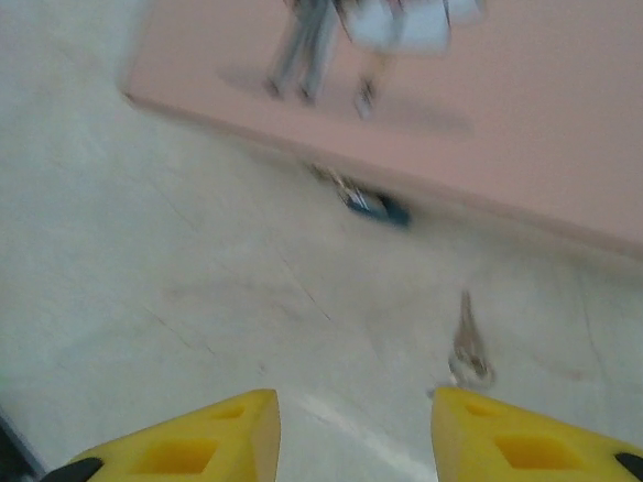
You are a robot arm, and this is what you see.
<question>In terms of distance from the camera, is the pink tin located at column 573, row 114 closer or farther than the thin dark key located at column 470, row 346?</question>
<answer>closer</answer>
<question>If the robot picked up the pink tin located at column 573, row 114 and carried it to the small blue-teal padlock located at column 377, row 206, would that object end up farther from the camera or closer to it than where it started?</question>
<answer>farther</answer>
<question>right or left: where does the small blue-teal padlock located at column 377, row 206 have to go to get to the pink tin located at column 573, row 114?</question>
<answer>right</answer>
<question>Is the gripper to the right or left of the thin dark key located at column 470, row 346 in the image?</question>
<answer>left</answer>
<question>To get to the small blue-teal padlock located at column 377, row 206, what vertical direction in the photo does the thin dark key located at column 470, row 346 need to move in?</question>
<answer>up</answer>
<question>To place the pink tin located at column 573, row 114 at the small blue-teal padlock located at column 377, row 206, would a person move it down or up in the picture?</question>
<answer>down</answer>
